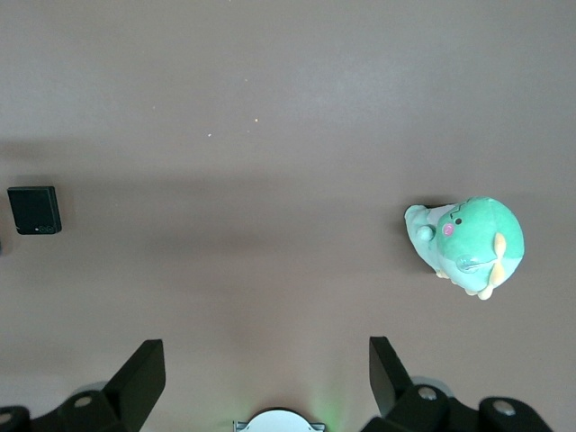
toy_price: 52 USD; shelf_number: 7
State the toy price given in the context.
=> 52 USD
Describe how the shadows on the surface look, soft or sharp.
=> Mostly soft
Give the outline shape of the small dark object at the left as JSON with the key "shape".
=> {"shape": "square"}
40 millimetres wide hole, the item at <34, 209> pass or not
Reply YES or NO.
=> NO.
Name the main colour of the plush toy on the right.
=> Mint green
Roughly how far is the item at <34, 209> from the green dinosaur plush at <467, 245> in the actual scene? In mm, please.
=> Straight line: 677 millimetres.
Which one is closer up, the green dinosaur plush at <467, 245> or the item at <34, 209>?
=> The green dinosaur plush is closer to the camera.
